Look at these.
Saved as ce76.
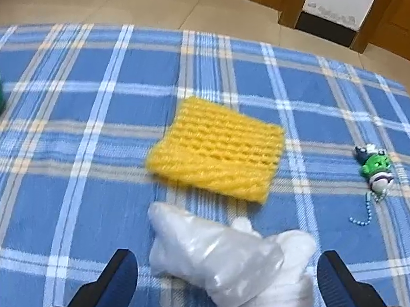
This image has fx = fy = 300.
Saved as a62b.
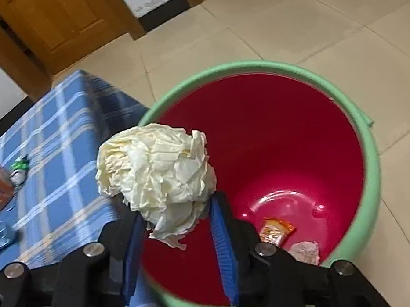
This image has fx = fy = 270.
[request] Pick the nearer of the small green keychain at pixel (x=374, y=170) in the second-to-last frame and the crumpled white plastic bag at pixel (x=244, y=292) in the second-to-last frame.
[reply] It looks like the crumpled white plastic bag is nearer.
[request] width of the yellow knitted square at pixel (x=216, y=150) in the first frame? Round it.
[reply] Around 8 cm across.
